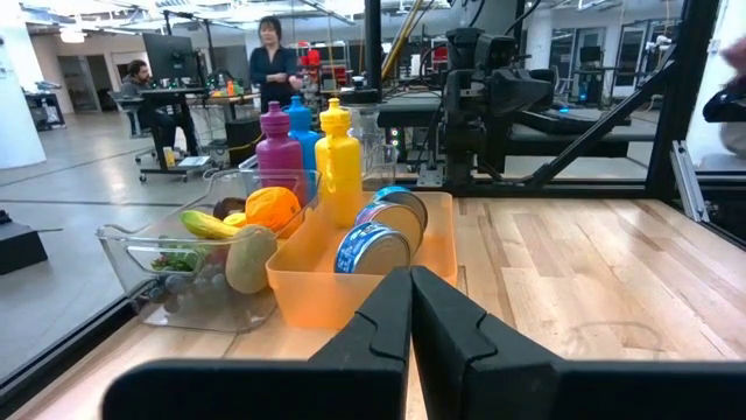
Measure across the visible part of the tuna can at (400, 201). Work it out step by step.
Actual size ≈ 7.4 cm
Opposite edges: (380, 190), (427, 216)
Size in the image = √((427 - 380)² + (216 - 190)²) = 54 px
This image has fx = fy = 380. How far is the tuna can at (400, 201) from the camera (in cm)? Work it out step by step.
Distance = focal length · actual size / size in the image = 380 · 7.4 / 54 = 52.1 cm
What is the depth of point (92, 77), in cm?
525.5
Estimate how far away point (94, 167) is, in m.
4.84
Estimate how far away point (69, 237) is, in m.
2.90
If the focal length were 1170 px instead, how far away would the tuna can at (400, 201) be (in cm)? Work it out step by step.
Distance = focal length · actual size / size in the image = 1170 · 7.4 / 54 = 160.3 cm
